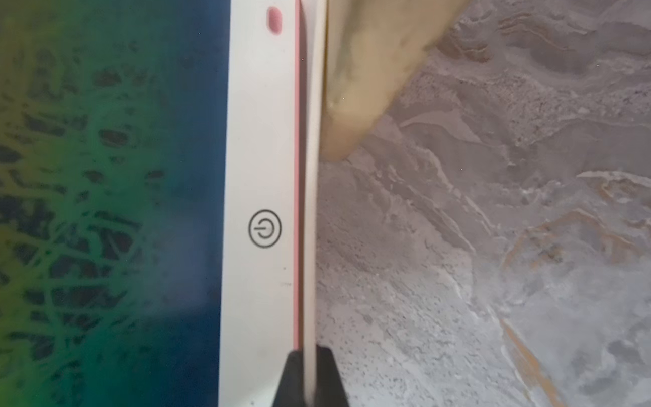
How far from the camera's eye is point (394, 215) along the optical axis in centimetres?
16.0

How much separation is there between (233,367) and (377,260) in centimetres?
7.3

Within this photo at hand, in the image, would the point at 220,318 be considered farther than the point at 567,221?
No

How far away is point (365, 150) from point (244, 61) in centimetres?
6.6

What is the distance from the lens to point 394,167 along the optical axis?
0.527ft

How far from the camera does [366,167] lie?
0.16 m

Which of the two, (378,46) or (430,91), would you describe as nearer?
(378,46)

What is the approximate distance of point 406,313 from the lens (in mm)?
158

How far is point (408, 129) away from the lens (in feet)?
0.53

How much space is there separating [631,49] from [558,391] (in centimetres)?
15.6

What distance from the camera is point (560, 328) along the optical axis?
16.3 cm

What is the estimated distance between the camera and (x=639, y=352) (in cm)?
16.6

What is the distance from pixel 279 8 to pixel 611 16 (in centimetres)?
16.7

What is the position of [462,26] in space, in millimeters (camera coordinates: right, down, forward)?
(68, -82, 166)

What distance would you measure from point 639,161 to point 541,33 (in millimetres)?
73

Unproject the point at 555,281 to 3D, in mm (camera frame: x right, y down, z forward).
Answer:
(105, 33, 164)

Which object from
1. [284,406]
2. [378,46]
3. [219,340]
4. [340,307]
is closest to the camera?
[378,46]

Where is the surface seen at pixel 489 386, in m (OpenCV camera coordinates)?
(0.072, 0.074, 0.160)

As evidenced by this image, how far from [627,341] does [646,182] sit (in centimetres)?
6.9

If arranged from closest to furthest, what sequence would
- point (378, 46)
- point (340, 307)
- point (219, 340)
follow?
point (378, 46) < point (219, 340) < point (340, 307)

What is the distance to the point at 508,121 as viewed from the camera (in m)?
0.17

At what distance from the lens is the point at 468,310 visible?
0.16 m

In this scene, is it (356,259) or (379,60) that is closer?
(379,60)
